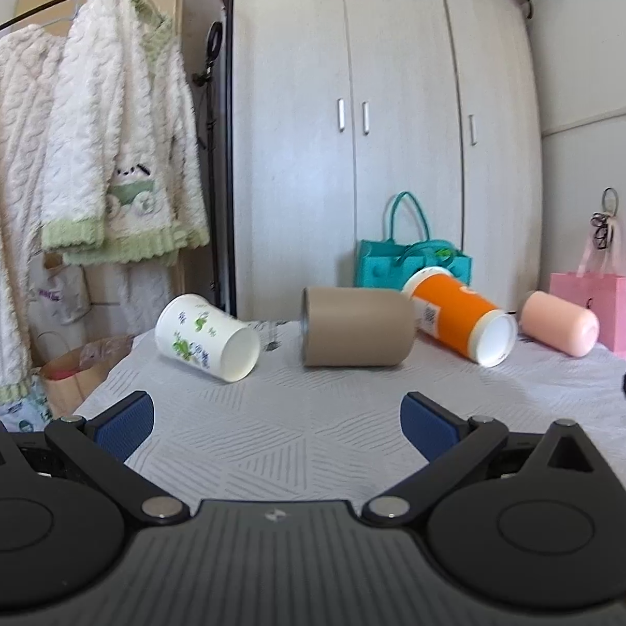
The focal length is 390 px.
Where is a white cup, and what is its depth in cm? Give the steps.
Pixel: (194, 332)
Opposite edges: (159, 316), (257, 357)
Apparent size = √((257 - 159)² + (357 - 316)²) = 106 px
Physical size ≈ 10.0 cm
Distance from the camera = focal length · physical size / apparent size = 390 · 10.0 / 106 = 36.8 cm
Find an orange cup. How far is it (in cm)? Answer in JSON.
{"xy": [459, 318], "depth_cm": 37.0}
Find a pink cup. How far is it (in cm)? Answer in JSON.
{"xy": [557, 322], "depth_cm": 37.3}
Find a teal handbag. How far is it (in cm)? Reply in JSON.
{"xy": [387, 264], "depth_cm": 88.8}
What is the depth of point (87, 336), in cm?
127.4
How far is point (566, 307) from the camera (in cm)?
37.2
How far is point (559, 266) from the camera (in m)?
1.025
